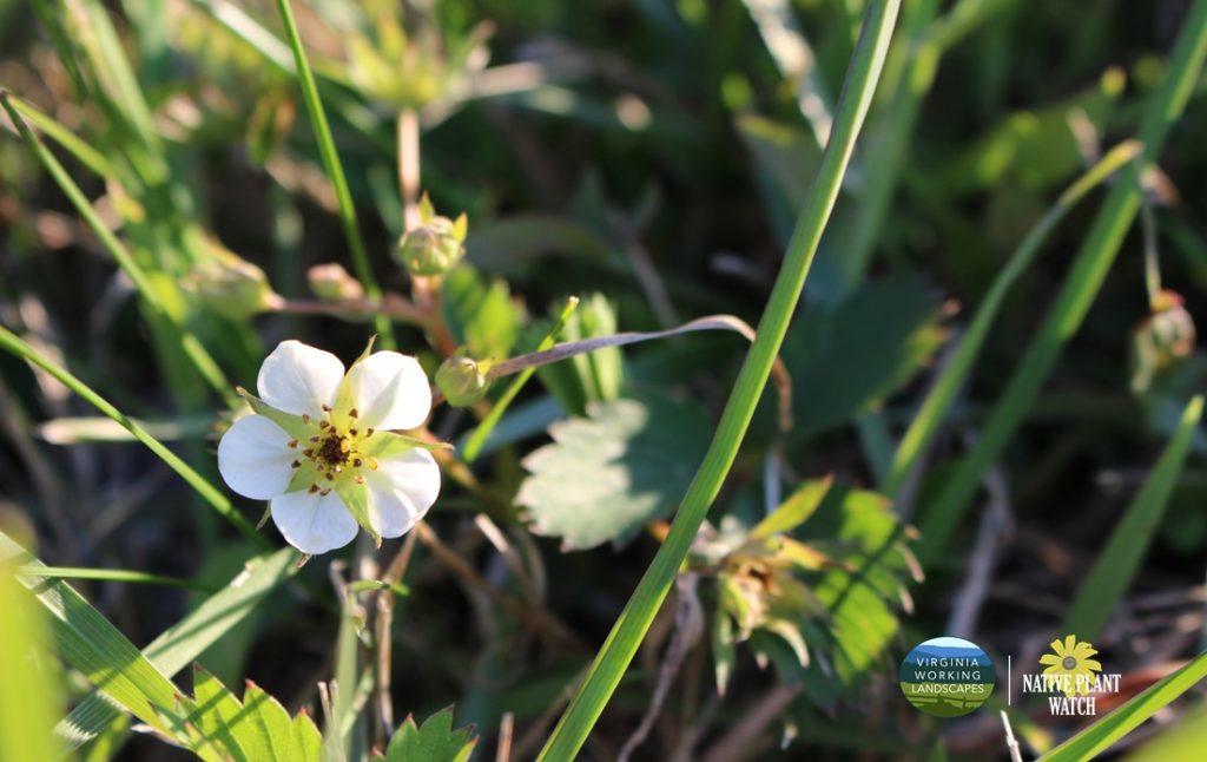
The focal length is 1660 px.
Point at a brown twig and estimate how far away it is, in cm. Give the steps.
Position in the image: (388, 634)
Opposite edges: (383, 738), (409, 532)
Span in pixels = sqrt((409 - 383)**2 + (738 - 532)**2) = 208 px
Actual span ~ 1.9 cm
Distance from the camera = focal length * actual span / span in pixels = 1660 * 1.9 / 208 = 15.2 cm
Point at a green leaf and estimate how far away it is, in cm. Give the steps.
Position in the image: (189, 639)
Opposite edges: (60, 738), (295, 552)
Span in pixels = sqrt((295 - 60)**2 + (738 - 552)**2) = 300 px
Actual span ~ 2.7 cm
Distance from the camera = focal length * actual span / span in pixels = 1660 * 2.7 / 300 = 14.9 cm
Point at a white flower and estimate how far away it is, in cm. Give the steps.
Position in the image: (335, 447)
Opposite edges: (229, 429), (439, 466)
Span in pixels = sqrt((439 - 229)**2 + (466 - 429)**2) = 213 px
Actual span ~ 1.8 cm
Distance from the camera = focal length * actual span / span in pixels = 1660 * 1.8 / 213 = 14.0 cm
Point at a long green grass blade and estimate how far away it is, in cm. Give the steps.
Position in the image: (989, 314)
Opposite edges: (885, 493), (1128, 140)
Span in pixels = sqrt((1128 - 885)**2 + (493 - 140)**2) = 429 px
Actual span ~ 4.5 cm
Distance from the camera = focal length * actual span / span in pixels = 1660 * 4.5 / 429 = 17.4 cm
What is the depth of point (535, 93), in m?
0.22
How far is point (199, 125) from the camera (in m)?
0.21
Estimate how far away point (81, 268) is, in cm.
23.1
